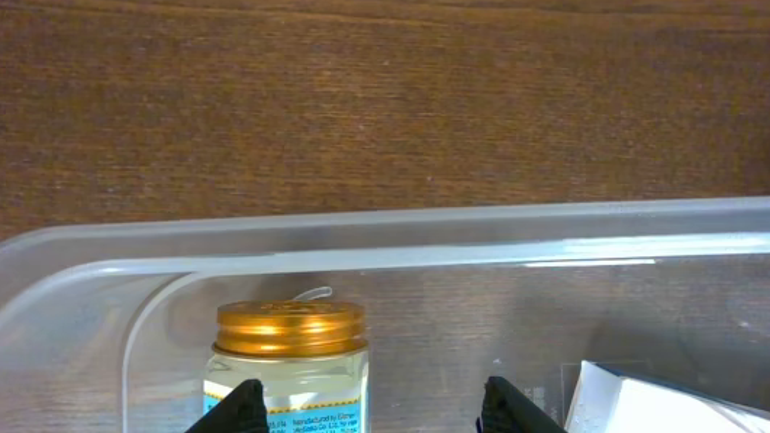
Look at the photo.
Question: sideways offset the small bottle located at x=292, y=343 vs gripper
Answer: The left-right offset of the small bottle located at x=292, y=343 with respect to the end effector is 19 millimeters to the left.

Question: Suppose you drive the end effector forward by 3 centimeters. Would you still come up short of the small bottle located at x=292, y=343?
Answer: No

